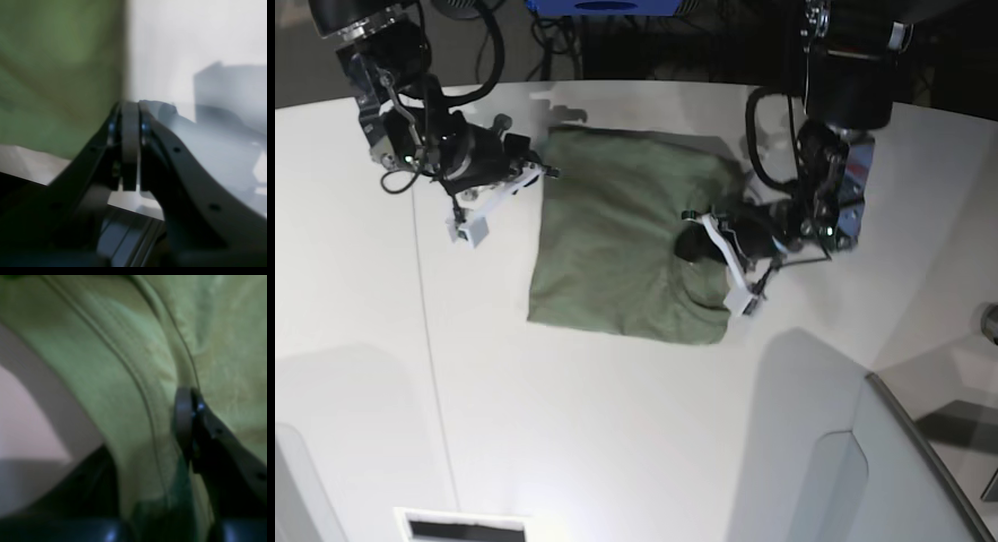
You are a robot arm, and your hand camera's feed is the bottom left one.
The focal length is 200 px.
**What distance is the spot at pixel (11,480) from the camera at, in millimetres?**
roughly 109 millimetres

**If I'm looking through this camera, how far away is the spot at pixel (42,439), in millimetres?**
roughly 111 millimetres

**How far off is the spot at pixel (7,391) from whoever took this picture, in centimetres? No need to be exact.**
roughly 10 centimetres

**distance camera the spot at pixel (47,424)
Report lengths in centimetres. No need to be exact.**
roughly 11 centimetres

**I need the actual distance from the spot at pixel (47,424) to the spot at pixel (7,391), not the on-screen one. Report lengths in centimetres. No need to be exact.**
roughly 2 centimetres

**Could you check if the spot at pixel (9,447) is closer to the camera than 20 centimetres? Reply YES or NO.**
YES

